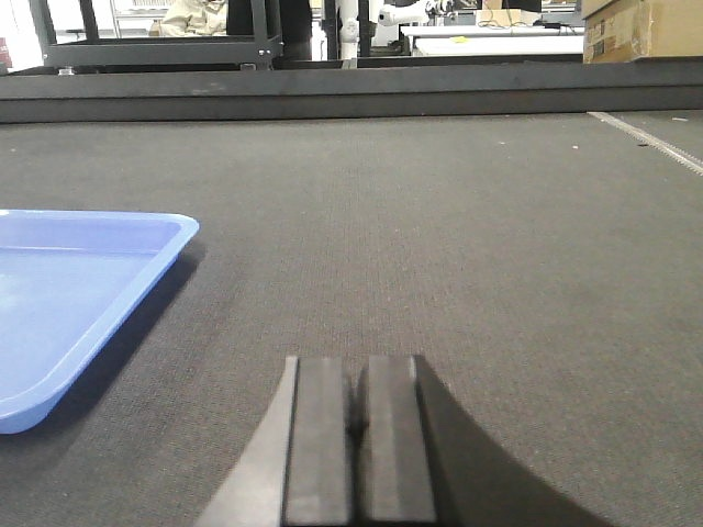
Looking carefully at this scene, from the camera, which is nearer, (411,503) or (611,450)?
(411,503)

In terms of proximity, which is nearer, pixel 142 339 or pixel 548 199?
pixel 142 339

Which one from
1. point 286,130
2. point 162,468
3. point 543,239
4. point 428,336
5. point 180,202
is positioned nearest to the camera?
point 162,468

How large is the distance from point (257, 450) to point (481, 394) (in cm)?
25.8

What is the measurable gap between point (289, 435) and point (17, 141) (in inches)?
37.08

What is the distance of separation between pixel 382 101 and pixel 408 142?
151 mm

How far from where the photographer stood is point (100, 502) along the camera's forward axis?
25.9cm

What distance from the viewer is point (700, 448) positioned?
0.267 meters

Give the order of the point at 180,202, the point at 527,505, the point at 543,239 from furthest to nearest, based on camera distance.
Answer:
the point at 180,202 → the point at 543,239 → the point at 527,505

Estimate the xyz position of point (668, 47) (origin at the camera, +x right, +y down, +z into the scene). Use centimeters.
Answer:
(50.0, -31.3, 86.3)

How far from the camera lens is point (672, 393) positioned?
1.002ft

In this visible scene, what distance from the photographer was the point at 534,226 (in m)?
0.525

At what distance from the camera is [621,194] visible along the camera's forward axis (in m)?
0.589

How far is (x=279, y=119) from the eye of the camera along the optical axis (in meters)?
0.940

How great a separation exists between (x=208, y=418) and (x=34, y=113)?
852 millimetres

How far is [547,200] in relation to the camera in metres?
0.585

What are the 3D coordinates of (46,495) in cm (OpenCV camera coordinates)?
(-14.6, 12.0, 26.2)

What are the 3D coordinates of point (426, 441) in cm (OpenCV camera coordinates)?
(1.2, 3.0, 8.4)

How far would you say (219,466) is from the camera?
0.907 feet

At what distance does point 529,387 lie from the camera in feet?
1.042

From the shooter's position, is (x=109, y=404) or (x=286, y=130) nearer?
(x=109, y=404)

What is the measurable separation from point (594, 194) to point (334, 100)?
1.561ft
